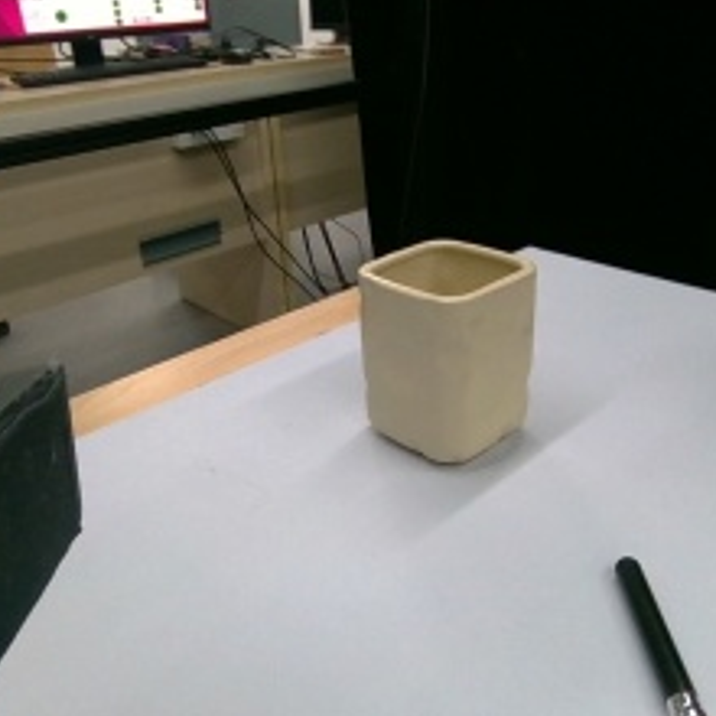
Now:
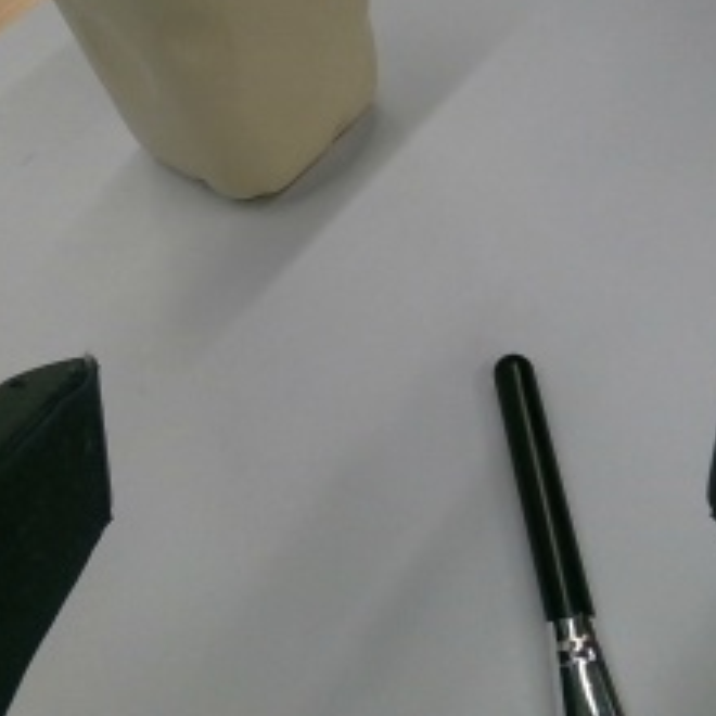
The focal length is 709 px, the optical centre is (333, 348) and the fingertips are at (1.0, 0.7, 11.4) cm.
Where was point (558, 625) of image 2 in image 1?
[675, 699]
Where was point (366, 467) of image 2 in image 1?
[530, 612]
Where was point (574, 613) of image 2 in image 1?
[686, 690]
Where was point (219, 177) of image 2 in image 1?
[431, 444]
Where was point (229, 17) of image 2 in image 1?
[473, 349]
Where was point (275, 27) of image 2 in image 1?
[490, 361]
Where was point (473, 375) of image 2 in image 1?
[600, 571]
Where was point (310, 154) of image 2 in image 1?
[486, 444]
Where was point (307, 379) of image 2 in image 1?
[485, 562]
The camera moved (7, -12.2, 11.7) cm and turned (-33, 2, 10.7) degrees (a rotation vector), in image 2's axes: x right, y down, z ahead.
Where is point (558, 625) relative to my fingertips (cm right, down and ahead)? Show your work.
Match in image 1: (675, 699)
Lens distortion: small
Without the rotation = (675, 699) rotated by (33, -2, -10.7) degrees = (637, 206)
Parallax in y = 206 - 625 = -419 px
Pixels from centre = 206 - 348 = -142 px
Depth = (focal length * move down - pixels from centre * move ahead) / parallax = (709 * (-12.2) - (-142) * 11.7) / (-419) = (-8649.8 - (-1661.4)) / (-419) = -6988.4 / (-419) = 16.7 cm
Right of the camera = (x - centre x) * depth / focal length = (558 - 333) * 16.7 / 709 = 5.3 cm
Down from the camera = (y - centre y) * depth / focal length = (625 - 348) * 16.7 / 709 = 6.5 cm
From the fingertips = (right, down, depth) - fingertips = (5.3, 6.5, 16.7) - (1.0, 0.7, 11.4) = (4.3, 5.8, 5.3) cm
Would closing now pinch that exact spot? no
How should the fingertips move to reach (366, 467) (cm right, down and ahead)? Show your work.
Match in image 1: (530, 612)
Lens distortion: small
Without the rotation = (530, 612) rotated by (33, -2, -10.7) degrees = (504, 154)
Parallax in y = 154 - 467 = -313 px
Pixels from centre = 154 - 348 = -194 px
Depth = (focal length * move down - pixels from centre * move ahead) / parallax = (709 * (-12.2) - (-194) * 11.7) / (-313) = (-8649.8 - (-2269.8)) / (-313) = -6380 / (-313) = 20.4 cm
Right of the camera = (x - centre x) * depth / focal length = (366 - 333) * 20.4 / 709 = 0.9 cm
Down from the camera = (y - centre y) * depth / focal length = (467 - 348) * 20.4 / 709 = 3.4 cm
From the fingertips = (right, down, depth) - fingertips = (0.9, 3.4, 20.4) - (1.0, 0.7, 11.4) = (-0.1, 2.7, 9.0) cm
Would closing now pinch that exact spot? no
